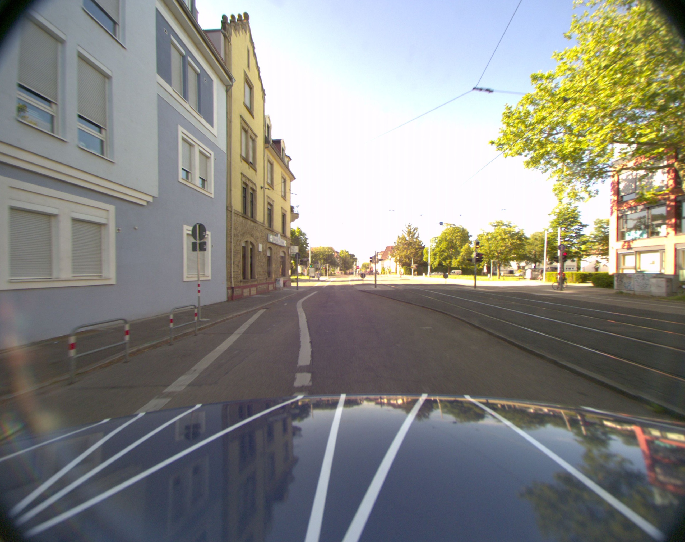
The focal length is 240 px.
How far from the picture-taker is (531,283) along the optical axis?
2827 cm

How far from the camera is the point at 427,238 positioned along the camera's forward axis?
2268 inches

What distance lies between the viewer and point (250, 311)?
10.6 meters

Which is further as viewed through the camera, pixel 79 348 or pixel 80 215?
pixel 80 215

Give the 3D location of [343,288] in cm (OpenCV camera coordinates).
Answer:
(1, 142, 2247)

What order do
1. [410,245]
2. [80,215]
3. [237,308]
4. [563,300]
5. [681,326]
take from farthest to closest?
[410,245]
[563,300]
[237,308]
[681,326]
[80,215]

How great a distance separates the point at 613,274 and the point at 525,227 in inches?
736

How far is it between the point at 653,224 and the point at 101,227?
1249 inches

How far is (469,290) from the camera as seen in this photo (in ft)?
60.5

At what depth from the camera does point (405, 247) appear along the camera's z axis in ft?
251

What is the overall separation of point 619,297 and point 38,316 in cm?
2616

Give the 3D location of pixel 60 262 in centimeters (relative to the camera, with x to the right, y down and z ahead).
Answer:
(-679, -26, 576)

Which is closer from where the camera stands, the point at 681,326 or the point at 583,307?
the point at 681,326

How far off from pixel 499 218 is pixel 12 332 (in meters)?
43.8

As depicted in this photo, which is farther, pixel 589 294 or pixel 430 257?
pixel 430 257

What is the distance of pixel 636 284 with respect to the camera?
14.9m

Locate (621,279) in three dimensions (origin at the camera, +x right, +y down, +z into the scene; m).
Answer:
(18.29, 0.40, 15.81)

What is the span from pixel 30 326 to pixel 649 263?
32.5 metres

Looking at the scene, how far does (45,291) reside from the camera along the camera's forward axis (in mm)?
5439

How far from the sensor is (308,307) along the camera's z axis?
11.5 meters

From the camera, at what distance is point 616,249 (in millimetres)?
20121

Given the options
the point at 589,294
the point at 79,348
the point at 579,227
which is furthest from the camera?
the point at 579,227

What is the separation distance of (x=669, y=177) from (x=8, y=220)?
32164mm
